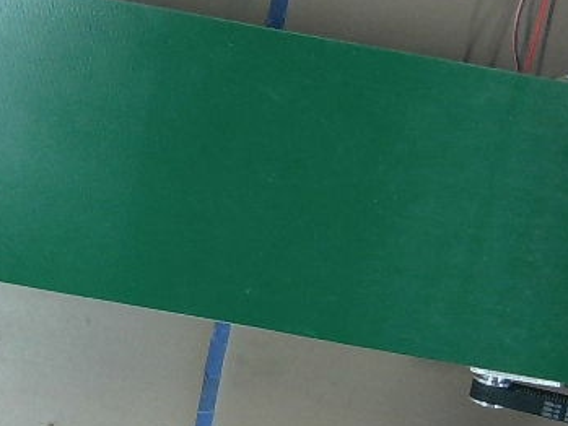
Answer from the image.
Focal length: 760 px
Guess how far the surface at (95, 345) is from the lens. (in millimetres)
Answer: Roughly 457 mm
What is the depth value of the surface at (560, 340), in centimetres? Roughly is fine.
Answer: Roughly 39 cm
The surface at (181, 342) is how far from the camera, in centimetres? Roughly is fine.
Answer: Roughly 46 cm
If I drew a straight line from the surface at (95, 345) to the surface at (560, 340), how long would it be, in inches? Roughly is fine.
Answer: Roughly 10 in
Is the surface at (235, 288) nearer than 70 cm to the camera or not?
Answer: Yes
